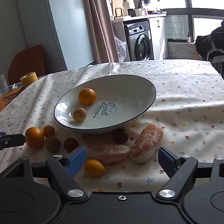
Query: What's the distance to the small yellowish fruit seen at column 80, row 114 from the camera position in centimetres?
Result: 28.9
Query: What's the distance to the white bowl seen at column 138, row 90 from the camera position in centimetres?
Result: 33.6
Query: What's the distance to the small yellow-orange fruit seen at column 94, row 167 from the camera position in centimetres?
Result: 19.2
